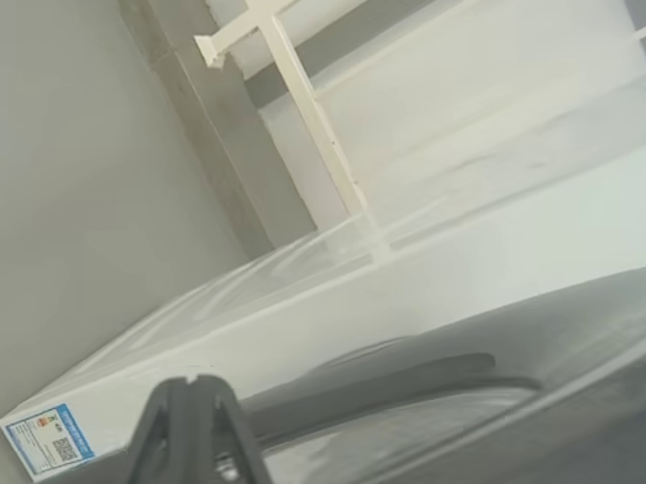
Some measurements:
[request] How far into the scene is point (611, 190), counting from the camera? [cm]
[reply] 46.4 centimeters
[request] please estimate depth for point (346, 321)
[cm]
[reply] 51.2 centimeters
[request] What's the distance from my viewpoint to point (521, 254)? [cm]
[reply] 48.3 centimeters
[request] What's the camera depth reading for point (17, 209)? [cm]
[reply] 91.6 centimeters
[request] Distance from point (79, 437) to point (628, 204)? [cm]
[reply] 53.6 centimeters
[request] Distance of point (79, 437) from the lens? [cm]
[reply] 63.1 centimeters
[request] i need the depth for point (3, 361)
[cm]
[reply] 76.6 centimeters
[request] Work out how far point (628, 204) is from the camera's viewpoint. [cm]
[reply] 46.7 centimeters
